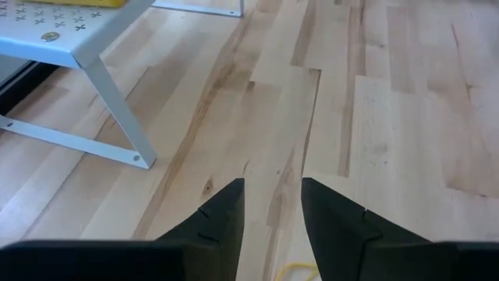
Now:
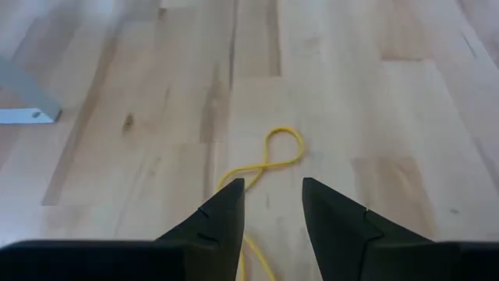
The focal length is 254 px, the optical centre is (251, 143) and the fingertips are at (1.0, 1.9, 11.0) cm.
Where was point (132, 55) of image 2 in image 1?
[220, 122]
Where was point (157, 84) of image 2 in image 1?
[238, 155]
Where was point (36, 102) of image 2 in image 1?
[137, 146]
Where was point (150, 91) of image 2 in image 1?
[230, 160]
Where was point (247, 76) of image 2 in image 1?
[317, 170]
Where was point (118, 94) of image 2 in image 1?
[204, 156]
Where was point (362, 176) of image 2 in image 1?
out of view
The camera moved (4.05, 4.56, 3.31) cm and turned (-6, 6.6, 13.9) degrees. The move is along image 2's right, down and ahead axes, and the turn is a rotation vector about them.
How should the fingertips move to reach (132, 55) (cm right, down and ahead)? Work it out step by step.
In image 1: (220, 122)
Lens distortion: small
With the camera's turn undone = (220, 122) rotated by (6, -6.6, -13.9) degrees = (182, 106)
Shift in y = 106 - 55 = 51 px
Pixels from centre = 106 - 143 = -37 px
Depth = (focal length · move down - pixels from centre · move ahead) / shift = (254 · 4.56 - (-37) · 3.31) / 51 = (1158.24 - (-122.47)) / 51 = 1280.71 / 51 = 25.1 cm
Right of the camera = (x - centre x) · depth / focal length = (132 - 251) · 25.1 / 254 = -11.8 cm
Down from the camera = (y - centre y) · depth / focal length = (55 - 143) · 25.1 / 254 = -8.7 cm
From the fingertips = (right, down, depth) - fingertips = (-11.8, -8.7, 25.1) - (1.0, 1.9, 11.0) = (-12.8, -10.6, 14.1) cm
Between the fingers? no
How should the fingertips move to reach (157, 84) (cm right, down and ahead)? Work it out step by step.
In image 1: (238, 155)
Lens distortion: small
With the camera's turn undone = (238, 155) rotated by (6, -6.6, -13.9) degrees = (209, 135)
Shift in x = 209 - 157 = 52 px
Pixels from centre = 209 - 251 = -42 px
Depth = (focal length · move right - pixels from centre · move ahead) / shift = (254 · 4.05 - (-42) · 3.31) / 52 = (1028.7 - (-139.02)) / 52 = 1167.72 / 52 = 22.5 cm
Right of the camera = (x - centre x) · depth / focal length = (157 - 251) · 22.5 / 254 = -8.3 cm
Down from the camera = (y - centre y) · depth / focal length = (84 - 143) · 22.5 / 254 = -5.2 cm
From the fingertips = (right, down, depth) - fingertips = (-8.3, -5.2, 22.5) - (1.0, 1.9, 11.0) = (-9.3, -7.1, 11.5) cm
Between the fingers? no
